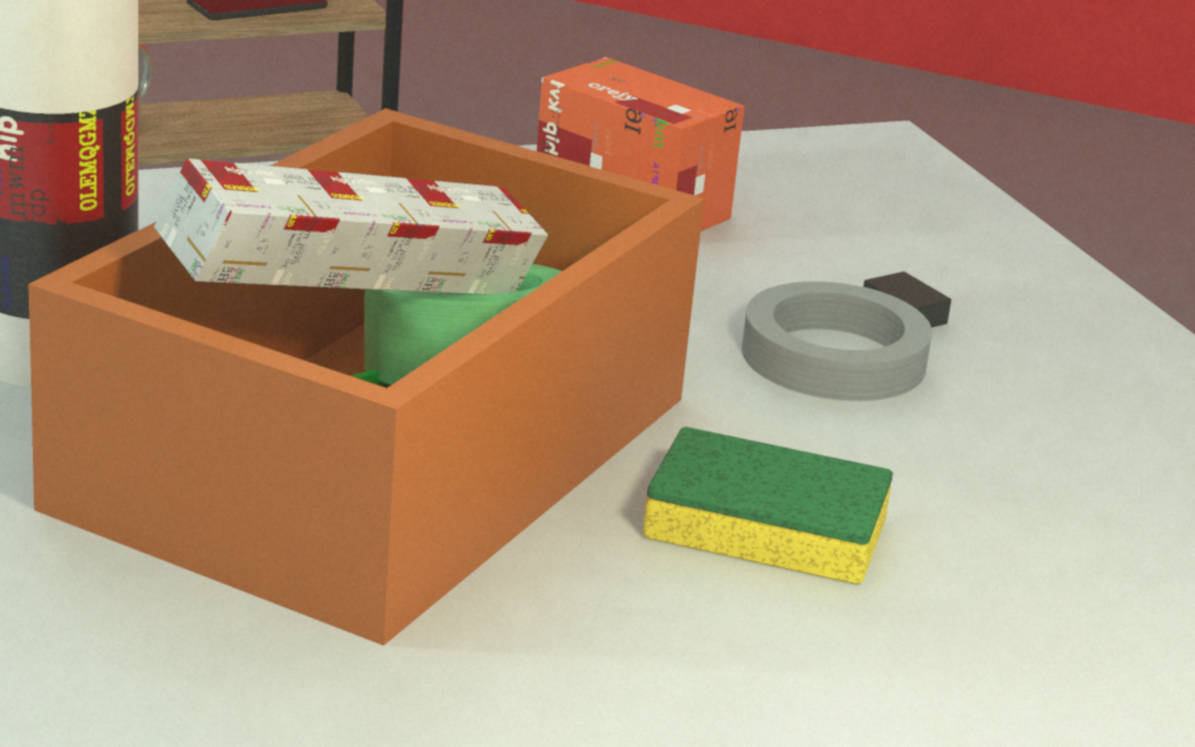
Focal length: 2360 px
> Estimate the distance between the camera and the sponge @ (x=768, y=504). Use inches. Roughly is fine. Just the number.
45
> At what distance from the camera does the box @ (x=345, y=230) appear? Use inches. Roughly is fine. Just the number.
44
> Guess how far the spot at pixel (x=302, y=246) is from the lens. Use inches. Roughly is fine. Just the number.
43
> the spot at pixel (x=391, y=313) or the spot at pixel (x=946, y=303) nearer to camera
spot at pixel (x=391, y=313)
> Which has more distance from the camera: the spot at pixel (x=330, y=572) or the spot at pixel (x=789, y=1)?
spot at pixel (x=789, y=1)
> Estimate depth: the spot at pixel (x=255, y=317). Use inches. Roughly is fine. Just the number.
49
